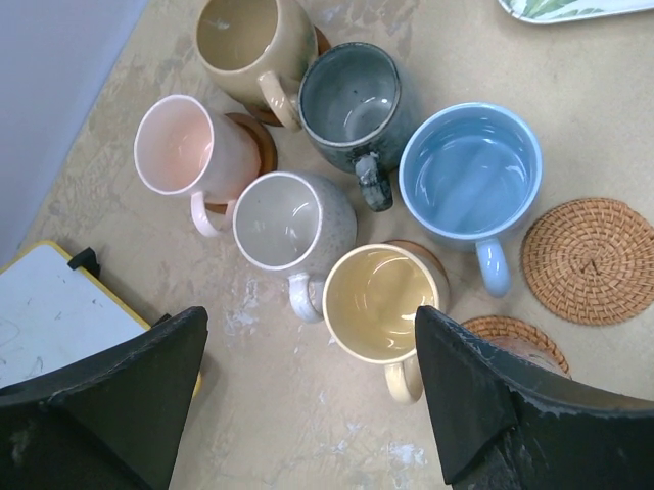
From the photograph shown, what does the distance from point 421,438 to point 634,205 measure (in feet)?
0.849

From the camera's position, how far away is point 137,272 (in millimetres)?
476

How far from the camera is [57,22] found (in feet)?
1.491

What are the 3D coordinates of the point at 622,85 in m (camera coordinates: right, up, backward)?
(0.230, 0.129, -0.311)

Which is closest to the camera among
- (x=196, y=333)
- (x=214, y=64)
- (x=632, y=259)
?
(x=196, y=333)

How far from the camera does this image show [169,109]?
1.159 feet

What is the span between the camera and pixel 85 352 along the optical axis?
0.418m

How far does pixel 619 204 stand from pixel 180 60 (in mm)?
475

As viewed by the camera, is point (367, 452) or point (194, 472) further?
point (194, 472)

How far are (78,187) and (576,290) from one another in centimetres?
57.9

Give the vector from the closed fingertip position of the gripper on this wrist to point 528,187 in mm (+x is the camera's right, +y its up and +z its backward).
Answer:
(136, 65, -108)

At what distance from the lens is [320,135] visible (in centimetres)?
32.3

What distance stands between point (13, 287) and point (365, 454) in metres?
0.442

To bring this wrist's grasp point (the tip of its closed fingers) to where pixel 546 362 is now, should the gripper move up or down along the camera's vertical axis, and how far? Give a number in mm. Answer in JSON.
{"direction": "down", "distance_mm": 58}

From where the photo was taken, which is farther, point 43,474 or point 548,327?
point 548,327

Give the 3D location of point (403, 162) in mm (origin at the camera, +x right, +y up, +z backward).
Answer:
(49, 59, -274)

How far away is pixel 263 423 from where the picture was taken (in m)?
0.406

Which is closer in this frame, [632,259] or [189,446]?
[632,259]

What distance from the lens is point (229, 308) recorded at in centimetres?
42.7

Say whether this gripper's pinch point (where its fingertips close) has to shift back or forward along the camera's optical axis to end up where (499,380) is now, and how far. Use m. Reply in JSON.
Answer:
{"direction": "back", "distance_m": 0.069}

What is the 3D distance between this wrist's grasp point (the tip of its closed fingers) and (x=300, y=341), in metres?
0.258

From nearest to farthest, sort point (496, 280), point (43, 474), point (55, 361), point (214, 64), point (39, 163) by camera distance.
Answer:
point (43, 474)
point (496, 280)
point (214, 64)
point (55, 361)
point (39, 163)

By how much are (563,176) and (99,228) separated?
51.8 centimetres

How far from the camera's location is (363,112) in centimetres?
36.8

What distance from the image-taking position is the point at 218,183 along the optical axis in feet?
1.157

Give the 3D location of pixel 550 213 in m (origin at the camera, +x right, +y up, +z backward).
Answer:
(0.177, 0.028, -0.320)

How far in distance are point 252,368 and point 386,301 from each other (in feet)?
0.532
